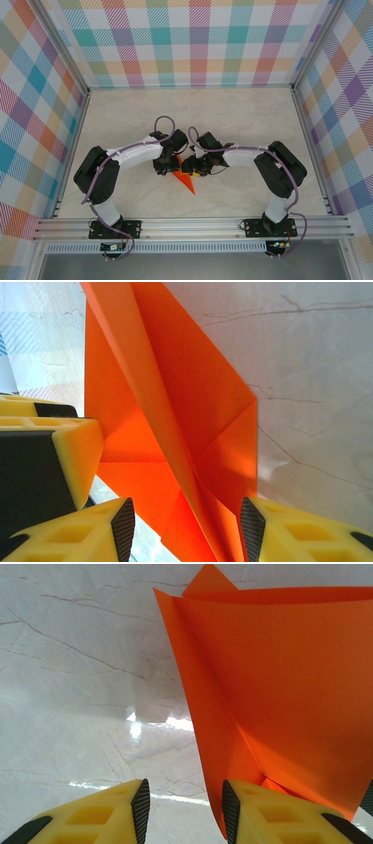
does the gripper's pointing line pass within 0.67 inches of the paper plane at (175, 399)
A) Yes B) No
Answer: B
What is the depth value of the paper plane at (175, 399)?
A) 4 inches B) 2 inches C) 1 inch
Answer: A
